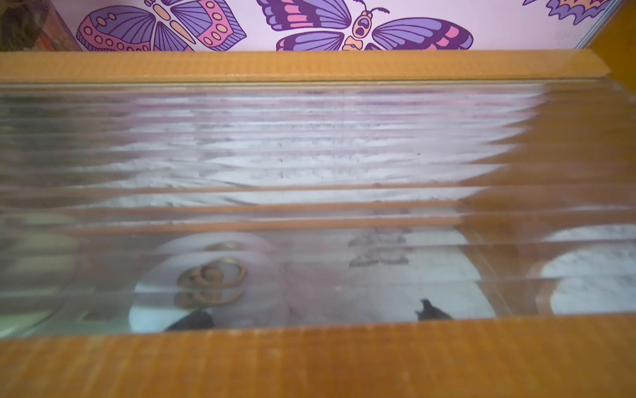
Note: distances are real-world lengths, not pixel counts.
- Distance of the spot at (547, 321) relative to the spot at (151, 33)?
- 578 mm
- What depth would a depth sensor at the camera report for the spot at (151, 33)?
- 397 mm
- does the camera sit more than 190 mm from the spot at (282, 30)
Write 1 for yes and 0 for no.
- 1
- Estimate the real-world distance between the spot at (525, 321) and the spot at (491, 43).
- 494 mm
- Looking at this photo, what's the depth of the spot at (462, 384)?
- 68 mm
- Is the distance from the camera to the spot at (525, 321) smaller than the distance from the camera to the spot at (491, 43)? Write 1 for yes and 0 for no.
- 1
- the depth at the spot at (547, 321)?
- 78 mm
